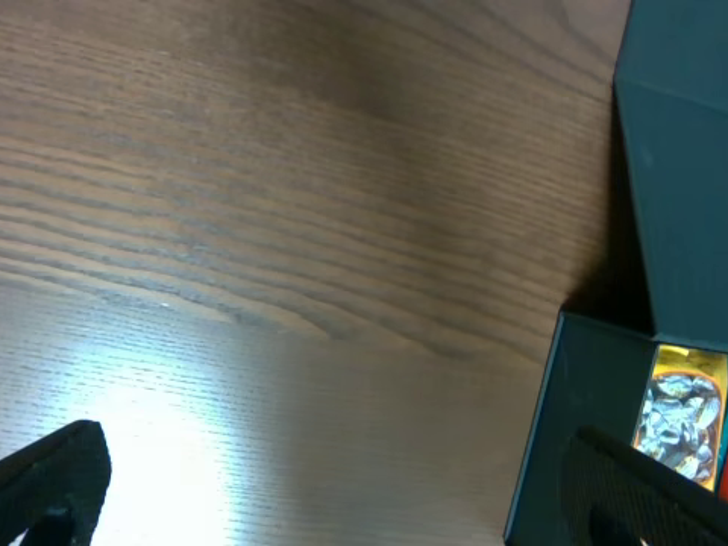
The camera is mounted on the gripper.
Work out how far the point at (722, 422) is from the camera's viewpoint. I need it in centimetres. roughly 34.8 cm
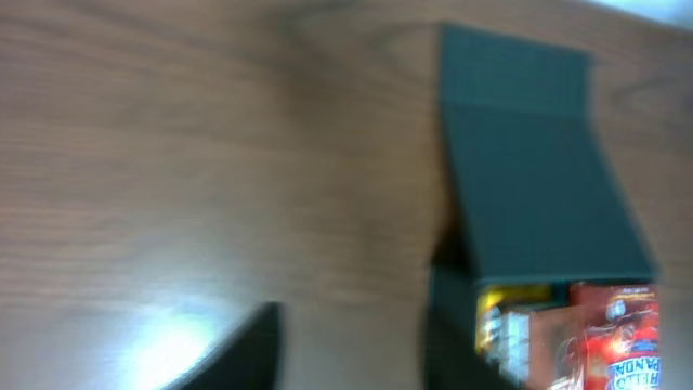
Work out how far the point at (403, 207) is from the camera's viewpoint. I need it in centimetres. roughly 34.1 cm
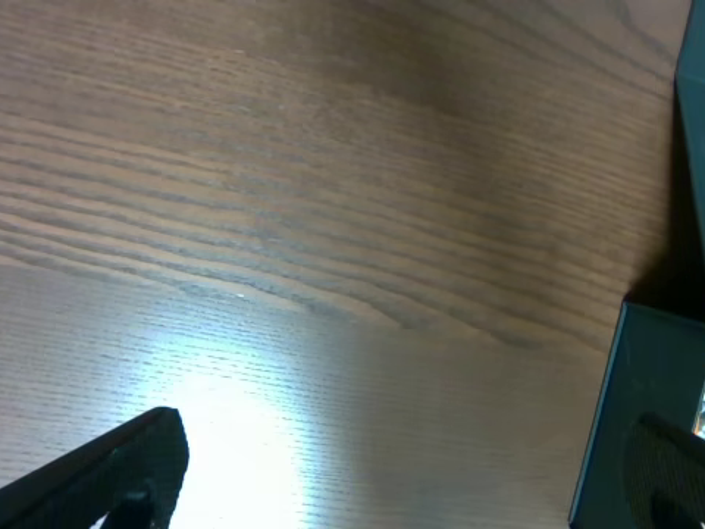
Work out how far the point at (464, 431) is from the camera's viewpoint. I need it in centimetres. roughly 33.1 cm
